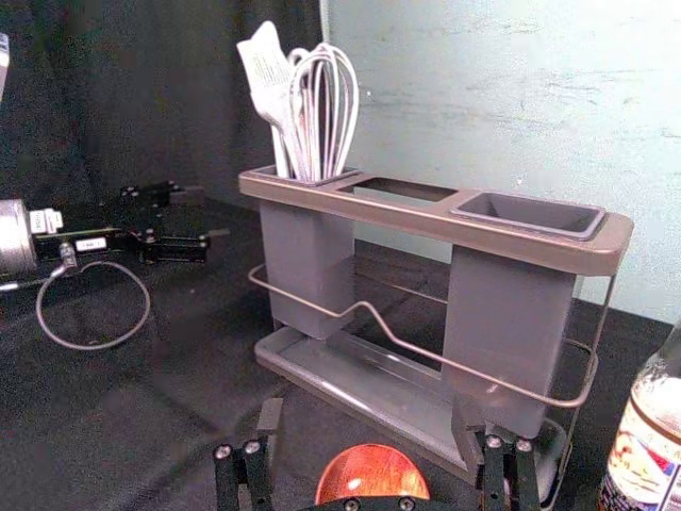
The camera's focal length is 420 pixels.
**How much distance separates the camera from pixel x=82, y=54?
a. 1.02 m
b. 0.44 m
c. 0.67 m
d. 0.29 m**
c.

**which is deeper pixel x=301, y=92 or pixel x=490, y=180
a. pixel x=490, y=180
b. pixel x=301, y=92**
a.

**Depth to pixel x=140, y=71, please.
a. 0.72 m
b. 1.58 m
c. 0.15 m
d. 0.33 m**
a.

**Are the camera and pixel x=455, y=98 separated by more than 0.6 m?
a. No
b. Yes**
b.

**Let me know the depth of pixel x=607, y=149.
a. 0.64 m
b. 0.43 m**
a.

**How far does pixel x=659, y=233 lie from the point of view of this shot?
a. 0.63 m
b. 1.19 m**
a.

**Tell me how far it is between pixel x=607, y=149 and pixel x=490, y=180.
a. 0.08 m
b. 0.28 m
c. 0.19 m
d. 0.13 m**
c.

